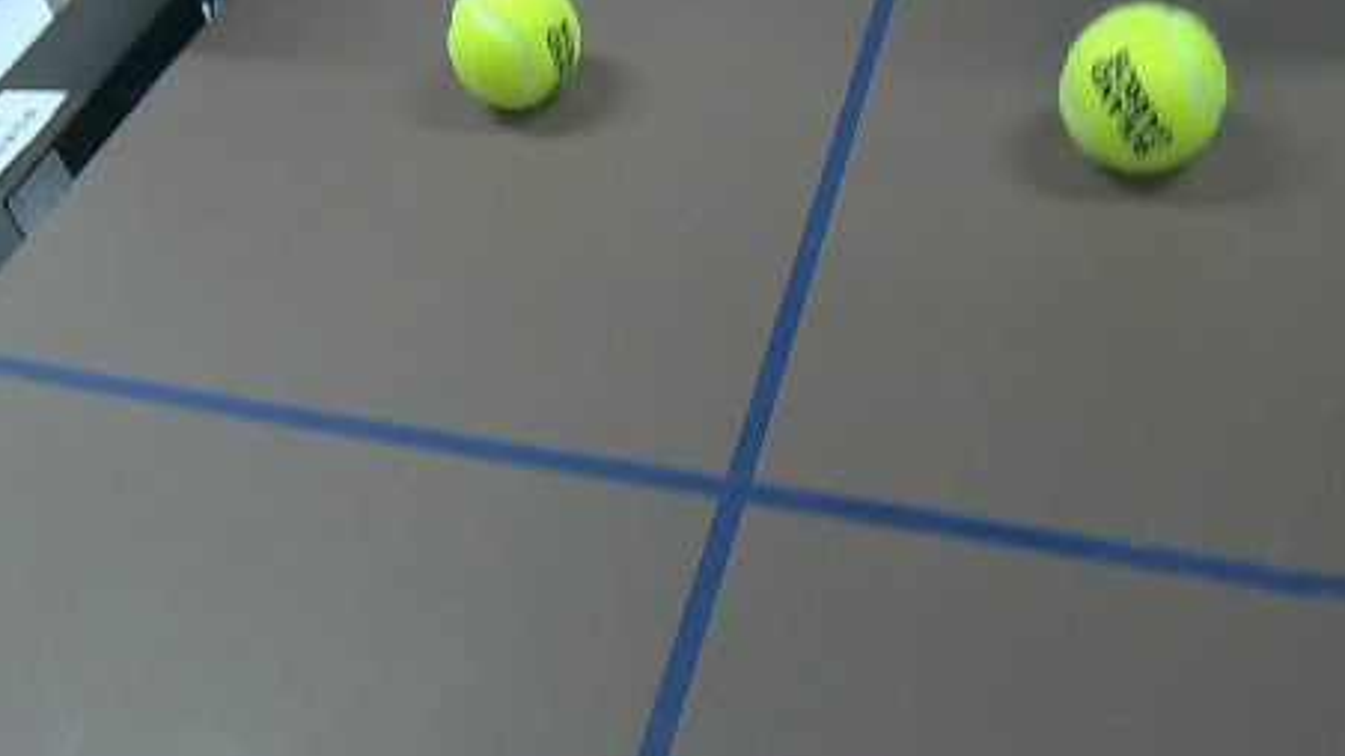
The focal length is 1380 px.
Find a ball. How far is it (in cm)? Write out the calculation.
Position in the image: (1147, 81)
Edge pixels: (1144, 4), (1144, 174)
Apparent size = 174 - 4 = 170 px
Actual size: about 7.3 cm
Distance = focal length * actual size / apparent size = 1380 * 7.3 / 170 = 59.3 cm
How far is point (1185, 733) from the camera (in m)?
0.435
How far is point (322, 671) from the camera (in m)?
0.497
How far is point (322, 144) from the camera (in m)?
0.727
